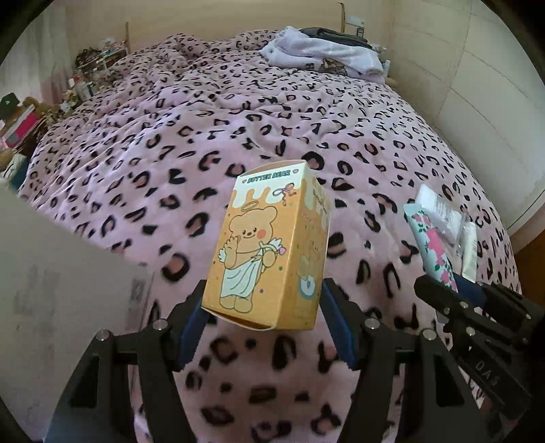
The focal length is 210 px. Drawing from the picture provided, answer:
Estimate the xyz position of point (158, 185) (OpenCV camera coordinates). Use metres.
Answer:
(-0.164, -0.064, 0.284)

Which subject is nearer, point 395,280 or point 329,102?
point 395,280

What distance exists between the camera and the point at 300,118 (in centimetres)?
38.9

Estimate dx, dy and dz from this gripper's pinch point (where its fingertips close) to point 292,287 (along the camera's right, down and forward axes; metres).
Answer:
(0.011, -0.010, -0.047)

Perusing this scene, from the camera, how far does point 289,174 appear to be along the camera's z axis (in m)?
0.102

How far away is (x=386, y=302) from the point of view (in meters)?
0.205

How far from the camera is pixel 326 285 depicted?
106 millimetres

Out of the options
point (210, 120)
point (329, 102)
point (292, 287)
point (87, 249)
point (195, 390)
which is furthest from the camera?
point (329, 102)

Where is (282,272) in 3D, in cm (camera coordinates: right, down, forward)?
(0.6, 1.7, 8.1)

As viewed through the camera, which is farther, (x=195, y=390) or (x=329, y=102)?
(x=329, y=102)

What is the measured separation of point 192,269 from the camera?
21.8 cm

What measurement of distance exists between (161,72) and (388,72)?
5.292 ft

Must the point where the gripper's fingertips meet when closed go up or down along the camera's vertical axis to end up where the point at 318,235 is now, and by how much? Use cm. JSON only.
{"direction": "up", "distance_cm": 3.1}

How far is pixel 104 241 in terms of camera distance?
0.236 meters

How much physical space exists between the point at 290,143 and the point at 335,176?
97mm

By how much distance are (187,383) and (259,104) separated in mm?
511

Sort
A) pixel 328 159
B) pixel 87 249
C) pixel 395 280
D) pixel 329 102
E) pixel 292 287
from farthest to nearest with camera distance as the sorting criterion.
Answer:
pixel 329 102
pixel 328 159
pixel 395 280
pixel 87 249
pixel 292 287

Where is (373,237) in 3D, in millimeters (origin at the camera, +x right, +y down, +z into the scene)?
(134, 11, 240)

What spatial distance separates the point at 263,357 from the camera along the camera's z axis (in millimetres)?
178

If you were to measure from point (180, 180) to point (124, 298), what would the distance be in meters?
0.188

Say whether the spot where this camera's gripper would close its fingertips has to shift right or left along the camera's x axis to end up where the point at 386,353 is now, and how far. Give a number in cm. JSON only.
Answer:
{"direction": "right", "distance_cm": 4.3}

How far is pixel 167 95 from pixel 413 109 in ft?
2.628

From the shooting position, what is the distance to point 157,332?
0.067m

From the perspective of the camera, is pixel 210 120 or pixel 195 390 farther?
pixel 210 120

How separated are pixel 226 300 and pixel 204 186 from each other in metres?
0.230

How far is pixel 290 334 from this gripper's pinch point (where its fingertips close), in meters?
0.095

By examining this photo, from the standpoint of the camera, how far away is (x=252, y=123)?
364 mm
